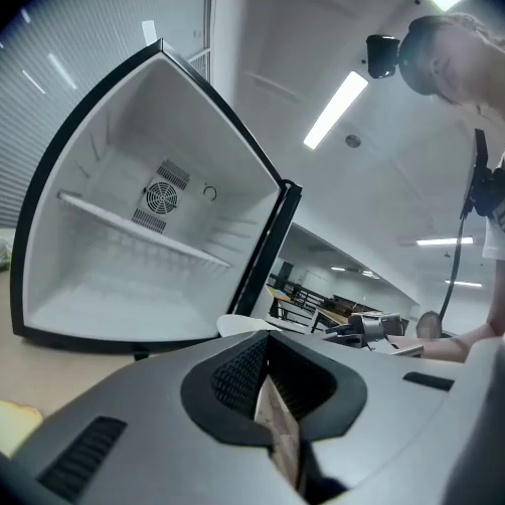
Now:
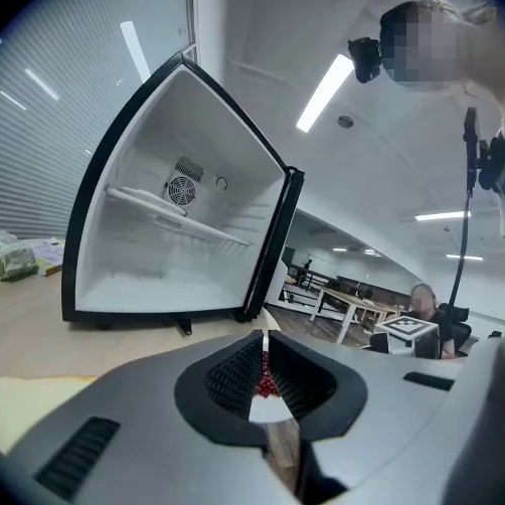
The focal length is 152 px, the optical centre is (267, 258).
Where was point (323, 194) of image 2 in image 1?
[324, 213]
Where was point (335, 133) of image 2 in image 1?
[342, 152]
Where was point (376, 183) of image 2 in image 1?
[379, 205]
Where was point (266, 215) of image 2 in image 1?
[253, 234]
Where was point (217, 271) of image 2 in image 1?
[195, 291]
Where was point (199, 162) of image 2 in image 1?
[185, 167]
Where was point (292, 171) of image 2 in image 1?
[288, 185]
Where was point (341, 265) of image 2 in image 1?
[338, 284]
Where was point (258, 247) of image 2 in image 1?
[239, 270]
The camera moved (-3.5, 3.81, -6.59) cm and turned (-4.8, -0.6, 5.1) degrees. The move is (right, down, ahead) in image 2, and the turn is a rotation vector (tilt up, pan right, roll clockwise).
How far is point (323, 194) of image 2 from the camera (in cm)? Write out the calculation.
Match in image 1: (324, 213)
Lens distortion: small
With the camera's turn undone = (324, 213) rotated by (4.8, 0.6, -5.1) degrees = (323, 193)
Parallax in y = 193 - 194 = -1 px, too small to triangulate
Depth ≈ 308.1 cm
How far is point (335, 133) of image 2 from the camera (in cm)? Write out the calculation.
Match in image 1: (342, 152)
Lens distortion: too large to triangulate
Depth ≈ 226.0 cm
